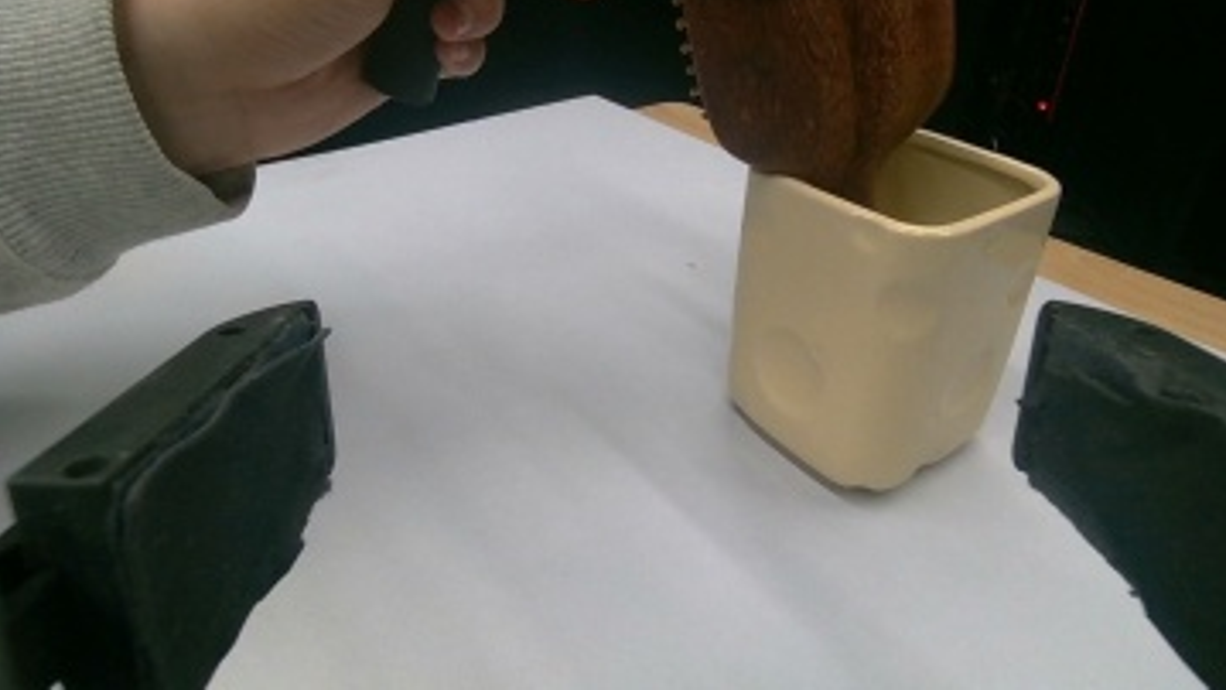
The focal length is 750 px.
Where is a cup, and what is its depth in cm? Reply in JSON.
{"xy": [882, 333], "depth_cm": 22.6}
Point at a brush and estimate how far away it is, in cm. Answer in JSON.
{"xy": [824, 25], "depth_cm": 21.4}
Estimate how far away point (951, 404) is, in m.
0.254
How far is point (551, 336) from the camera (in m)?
0.358
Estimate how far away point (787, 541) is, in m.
0.251
